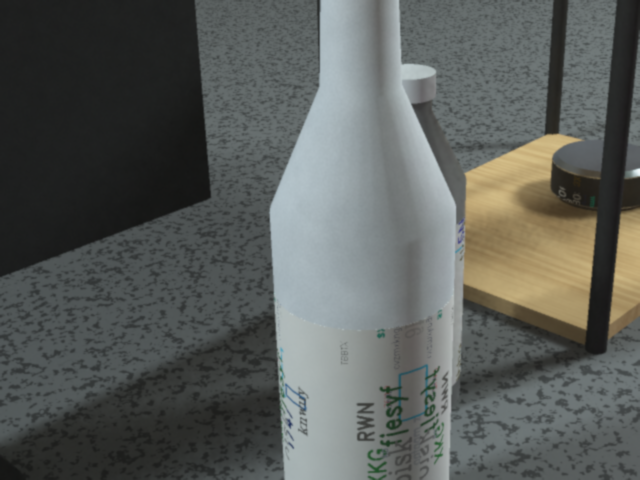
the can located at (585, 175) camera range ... 32.3 inches
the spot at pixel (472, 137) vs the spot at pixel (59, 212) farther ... the spot at pixel (472, 137)
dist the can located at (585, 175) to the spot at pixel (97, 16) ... 16.9 inches
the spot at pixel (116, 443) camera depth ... 23.0 inches
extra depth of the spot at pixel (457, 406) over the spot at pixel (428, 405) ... 7.3 inches
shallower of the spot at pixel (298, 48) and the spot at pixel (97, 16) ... the spot at pixel (97, 16)
